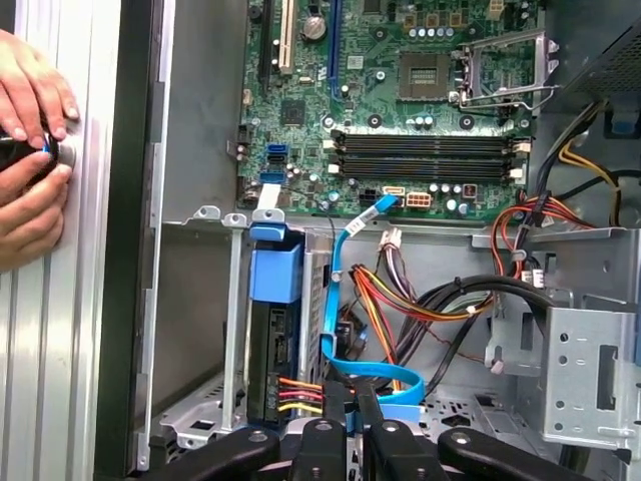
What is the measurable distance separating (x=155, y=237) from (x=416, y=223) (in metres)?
0.213

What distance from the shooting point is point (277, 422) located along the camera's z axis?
20.6 cm

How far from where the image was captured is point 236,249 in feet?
0.690

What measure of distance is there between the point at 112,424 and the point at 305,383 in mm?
101

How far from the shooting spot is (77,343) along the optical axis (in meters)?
0.404

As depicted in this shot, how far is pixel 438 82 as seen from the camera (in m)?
0.323

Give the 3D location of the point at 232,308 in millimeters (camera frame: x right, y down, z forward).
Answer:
(-47, 33, 210)

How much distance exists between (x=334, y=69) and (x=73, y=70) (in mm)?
280

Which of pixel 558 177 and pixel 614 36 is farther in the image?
pixel 558 177

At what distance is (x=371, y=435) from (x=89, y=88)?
0.442m

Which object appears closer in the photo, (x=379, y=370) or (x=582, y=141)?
(x=379, y=370)

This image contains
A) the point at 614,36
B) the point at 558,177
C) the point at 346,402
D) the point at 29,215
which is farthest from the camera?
the point at 29,215

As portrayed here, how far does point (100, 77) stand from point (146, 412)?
0.353 m

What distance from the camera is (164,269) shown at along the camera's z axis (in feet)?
0.829

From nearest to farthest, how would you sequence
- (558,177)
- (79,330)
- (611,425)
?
(611,425), (558,177), (79,330)

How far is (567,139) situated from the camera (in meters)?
0.290

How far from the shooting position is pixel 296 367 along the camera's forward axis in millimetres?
214

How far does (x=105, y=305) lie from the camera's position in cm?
20.2

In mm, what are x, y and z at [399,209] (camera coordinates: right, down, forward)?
(65, -30, 329)

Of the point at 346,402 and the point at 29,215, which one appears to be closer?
the point at 346,402

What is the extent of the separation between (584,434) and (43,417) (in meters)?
0.479

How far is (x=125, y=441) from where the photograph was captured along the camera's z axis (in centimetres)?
20.0

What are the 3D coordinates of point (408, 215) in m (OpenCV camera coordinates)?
(0.073, -0.025, 0.329)
